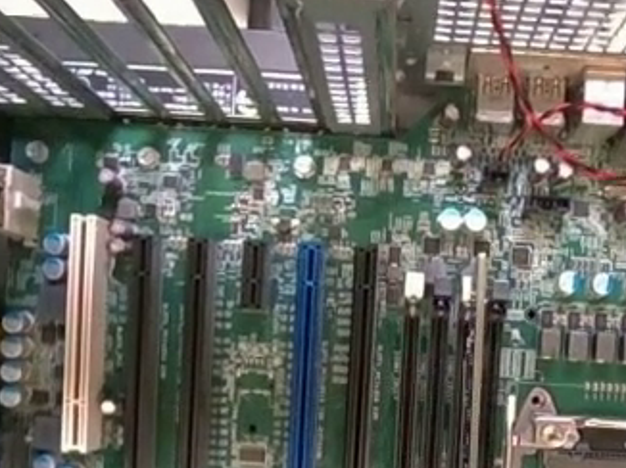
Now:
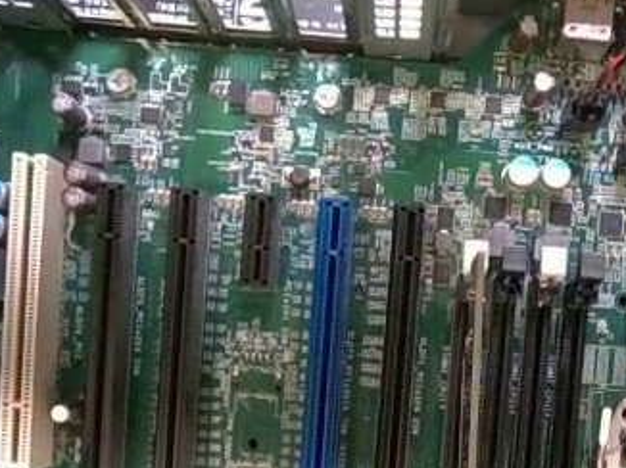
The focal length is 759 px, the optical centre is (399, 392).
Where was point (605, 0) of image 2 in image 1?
[507, 92]
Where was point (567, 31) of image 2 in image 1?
[479, 115]
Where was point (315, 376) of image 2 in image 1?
[298, 376]
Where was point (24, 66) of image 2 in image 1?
[75, 146]
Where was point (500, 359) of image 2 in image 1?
[437, 361]
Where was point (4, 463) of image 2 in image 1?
[67, 445]
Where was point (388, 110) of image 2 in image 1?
[350, 174]
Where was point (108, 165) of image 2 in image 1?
[139, 219]
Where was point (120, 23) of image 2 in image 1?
[146, 113]
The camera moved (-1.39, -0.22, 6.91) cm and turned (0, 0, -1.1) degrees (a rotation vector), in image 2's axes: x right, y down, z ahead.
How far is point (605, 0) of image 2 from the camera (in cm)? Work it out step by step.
In image 1: (507, 92)
Lens distortion: small
Corrected for the turn = (507, 92) rotated by (0, 0, 1.1) degrees = (513, 94)
Parallax in y = 94 − 0 = 94 px
Pixels from centre = 94 − 392 = -298 px
Depth = (focal length × move down − pixels from centre × move ahead) ÷ parallax = (759 × (-0.22) − (-298) × 6.91) ÷ 94 = (-166.98 − (-2059.18)) ÷ 94 = 1892.2 ÷ 94 = 20.1 cm
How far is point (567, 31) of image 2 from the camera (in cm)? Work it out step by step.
In image 1: (479, 115)
Lens distortion: small
Corrected for the turn = (479, 115) rotated by (0, 0, 1.1) degrees = (484, 117)
Parallax in y = 117 − 31 = 86 px
Pixels from centre = 117 − 392 = -275 px
Depth = (focal length × move down − pixels from centre × move ahead) ÷ parallax = (759 × (-0.22) − (-275) × 6.91) ÷ 86 = (-166.98 − (-1900.25)) ÷ 86 = 1733.27 ÷ 86 = 20.2 cm
